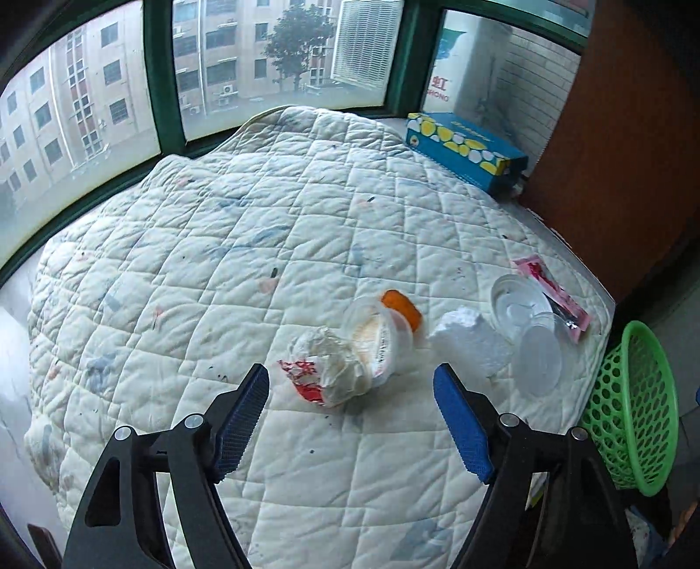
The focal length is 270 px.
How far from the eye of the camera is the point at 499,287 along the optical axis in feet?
0.927

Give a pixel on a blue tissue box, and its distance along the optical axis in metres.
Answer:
(464, 151), 0.399 metres

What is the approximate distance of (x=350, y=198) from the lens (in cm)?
36.0

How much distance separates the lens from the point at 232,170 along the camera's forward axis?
0.385 metres

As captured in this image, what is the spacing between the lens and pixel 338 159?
1.401 ft

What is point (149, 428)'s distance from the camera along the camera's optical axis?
0.164m

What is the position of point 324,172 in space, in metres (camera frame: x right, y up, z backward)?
(-0.040, 0.199, -0.396)

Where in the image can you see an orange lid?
[401, 309]

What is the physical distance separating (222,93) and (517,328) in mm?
654

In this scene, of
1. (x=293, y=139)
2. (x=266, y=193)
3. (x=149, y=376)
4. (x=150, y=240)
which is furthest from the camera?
(x=293, y=139)

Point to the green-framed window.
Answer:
(166, 88)

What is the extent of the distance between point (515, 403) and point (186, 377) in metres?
0.306

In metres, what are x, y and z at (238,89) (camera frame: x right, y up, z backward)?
(-0.233, 0.439, -0.404)

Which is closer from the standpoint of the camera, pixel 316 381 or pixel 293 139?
pixel 316 381

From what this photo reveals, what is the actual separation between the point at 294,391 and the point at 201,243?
0.211m

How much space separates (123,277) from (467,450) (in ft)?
1.209

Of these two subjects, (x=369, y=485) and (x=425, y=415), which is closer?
(x=369, y=485)

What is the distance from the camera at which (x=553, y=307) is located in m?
0.256

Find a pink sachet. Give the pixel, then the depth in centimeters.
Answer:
(551, 291), 26.3 centimeters

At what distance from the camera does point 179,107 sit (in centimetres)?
35.1

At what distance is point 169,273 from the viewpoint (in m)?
0.258
